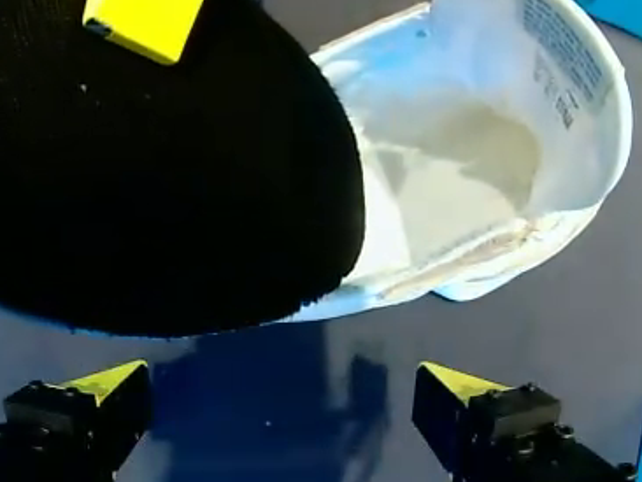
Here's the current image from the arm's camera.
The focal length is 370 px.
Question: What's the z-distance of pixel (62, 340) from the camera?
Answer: 0.171 meters.

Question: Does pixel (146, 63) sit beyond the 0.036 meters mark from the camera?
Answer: Yes.

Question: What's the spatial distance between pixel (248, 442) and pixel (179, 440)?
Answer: 0.039 meters.

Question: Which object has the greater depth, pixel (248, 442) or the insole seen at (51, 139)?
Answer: Pixel (248, 442).

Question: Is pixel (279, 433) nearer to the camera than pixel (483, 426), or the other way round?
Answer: Pixel (483, 426).

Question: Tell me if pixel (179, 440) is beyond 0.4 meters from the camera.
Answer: No.

